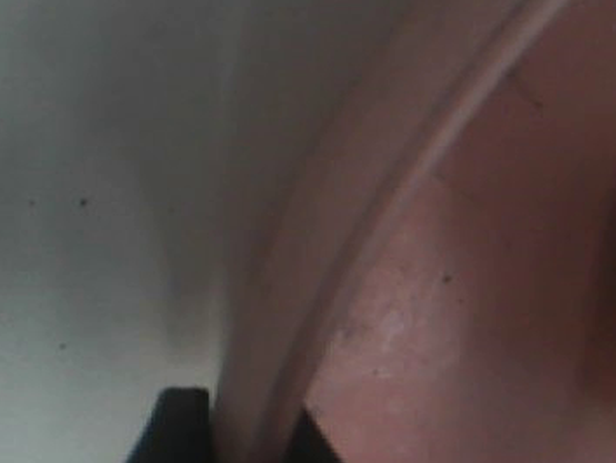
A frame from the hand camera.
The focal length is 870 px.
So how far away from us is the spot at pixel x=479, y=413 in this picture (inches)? 5.7 in.
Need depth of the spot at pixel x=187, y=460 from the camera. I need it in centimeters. 9.4 cm.
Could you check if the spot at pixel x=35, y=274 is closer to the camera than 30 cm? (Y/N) Y.
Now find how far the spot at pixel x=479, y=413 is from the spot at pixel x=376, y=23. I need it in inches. 2.5 in.
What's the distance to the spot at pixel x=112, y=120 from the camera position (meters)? 0.127 m.
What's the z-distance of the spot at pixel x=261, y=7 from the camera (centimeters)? 12.9 cm.
